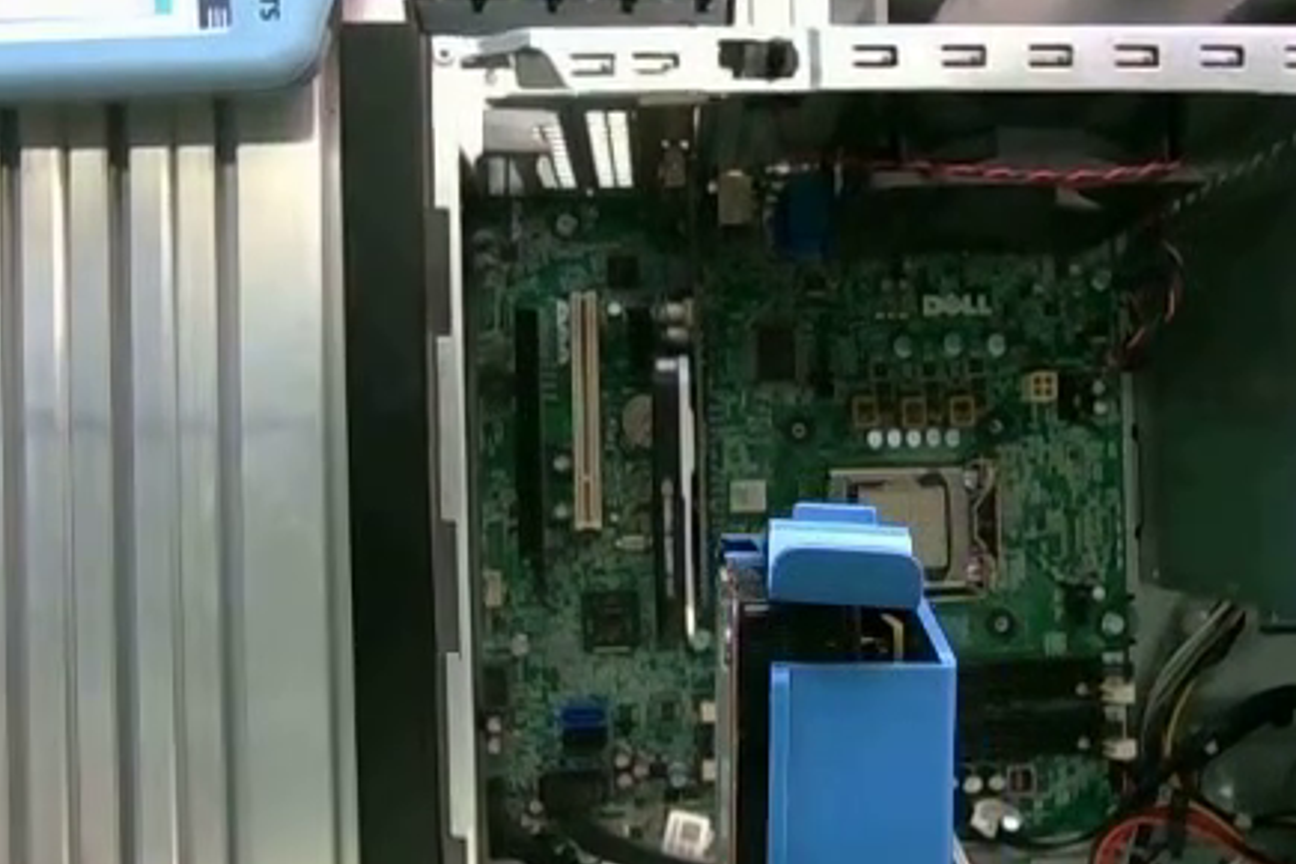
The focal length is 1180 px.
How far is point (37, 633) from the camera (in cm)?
43.5
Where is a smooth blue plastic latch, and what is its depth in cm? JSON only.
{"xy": [859, 722], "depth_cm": 12.1}
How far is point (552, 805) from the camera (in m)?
0.416
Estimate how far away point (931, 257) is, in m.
0.444
